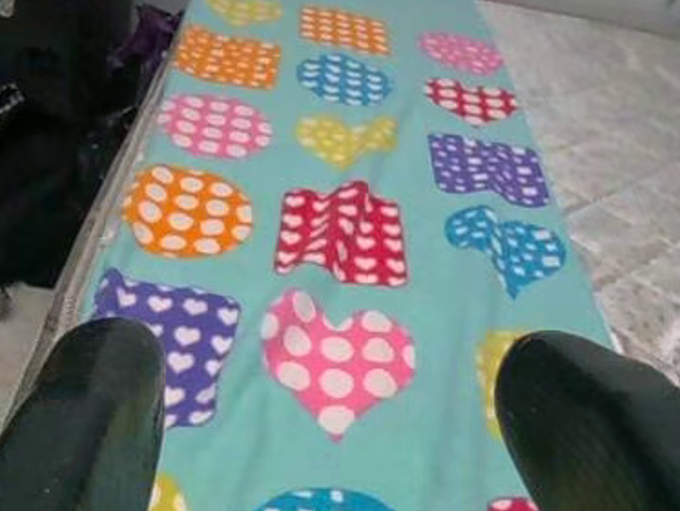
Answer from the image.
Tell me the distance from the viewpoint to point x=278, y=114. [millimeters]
852
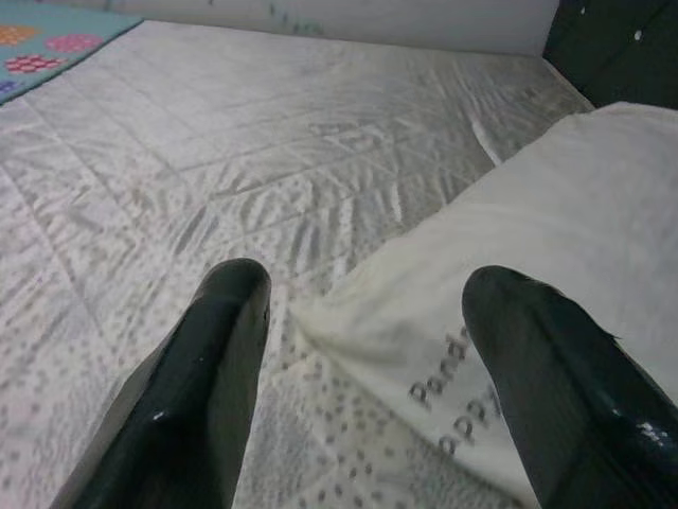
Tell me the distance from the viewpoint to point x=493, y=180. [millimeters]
491
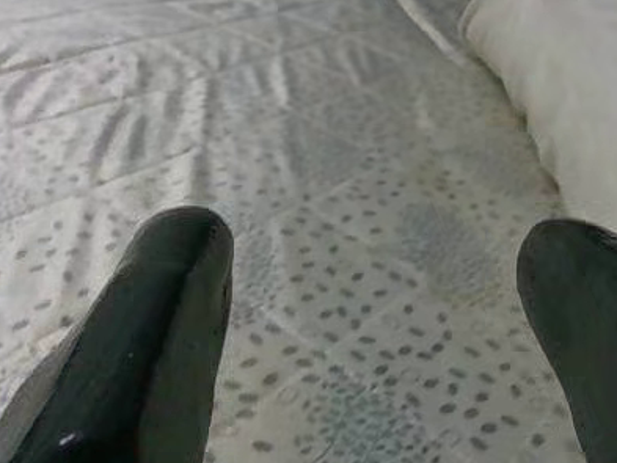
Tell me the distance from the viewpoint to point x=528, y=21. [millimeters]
558
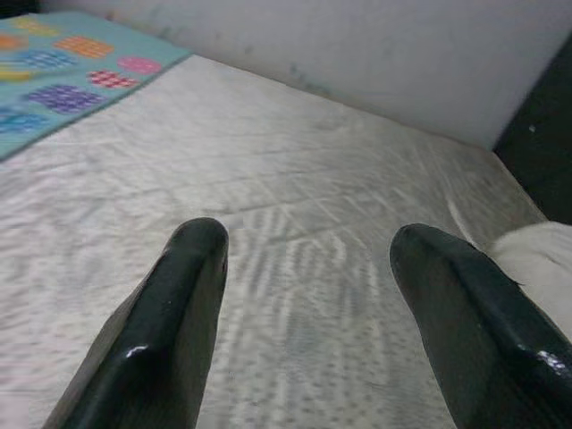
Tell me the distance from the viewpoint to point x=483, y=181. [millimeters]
1166
